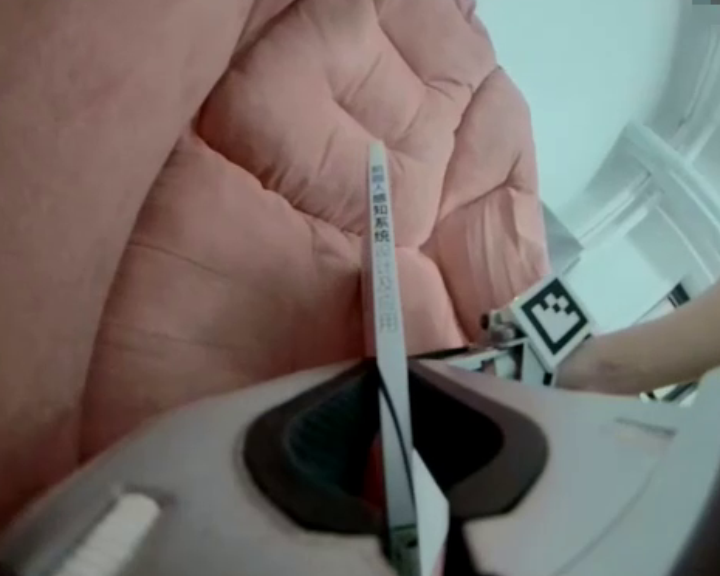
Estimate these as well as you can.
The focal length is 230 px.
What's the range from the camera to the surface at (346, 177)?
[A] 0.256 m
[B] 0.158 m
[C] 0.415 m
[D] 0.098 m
[A] 0.256 m
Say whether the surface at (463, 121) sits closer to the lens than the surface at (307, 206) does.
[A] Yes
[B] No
[B] No
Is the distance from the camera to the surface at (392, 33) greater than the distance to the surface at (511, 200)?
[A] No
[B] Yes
[A] No
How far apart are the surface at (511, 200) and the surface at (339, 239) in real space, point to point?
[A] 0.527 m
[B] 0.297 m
[B] 0.297 m
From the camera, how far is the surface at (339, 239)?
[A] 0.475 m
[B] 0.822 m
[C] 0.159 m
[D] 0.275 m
[D] 0.275 m
